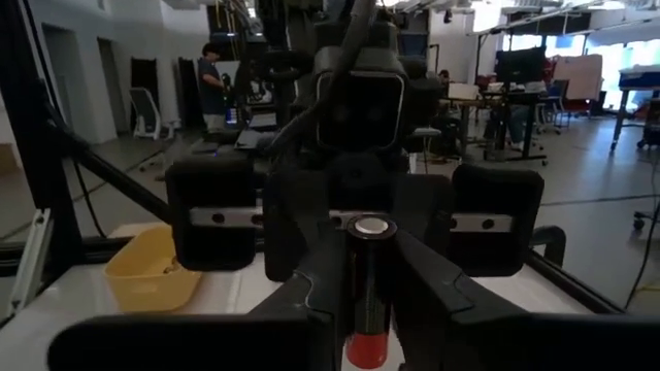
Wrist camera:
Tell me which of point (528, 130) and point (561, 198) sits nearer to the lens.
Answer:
point (561, 198)
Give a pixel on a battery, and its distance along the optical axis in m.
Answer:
(367, 294), 0.09 metres
